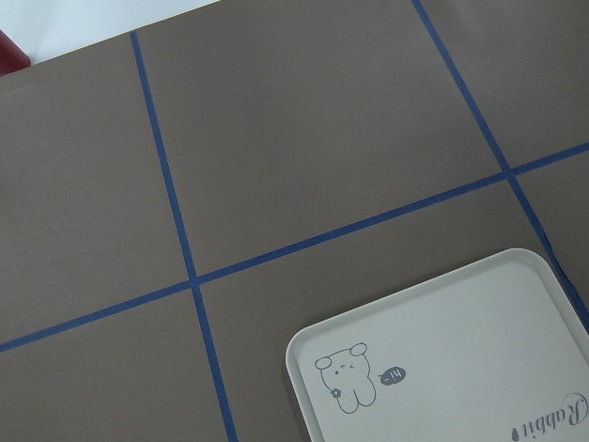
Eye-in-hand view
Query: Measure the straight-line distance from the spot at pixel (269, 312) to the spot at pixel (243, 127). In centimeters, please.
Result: 24.7 centimeters
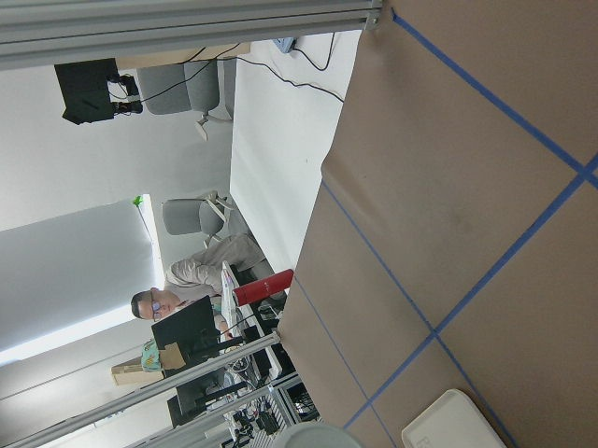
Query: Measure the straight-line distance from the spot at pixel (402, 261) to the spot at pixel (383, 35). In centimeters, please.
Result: 38.2 centimeters
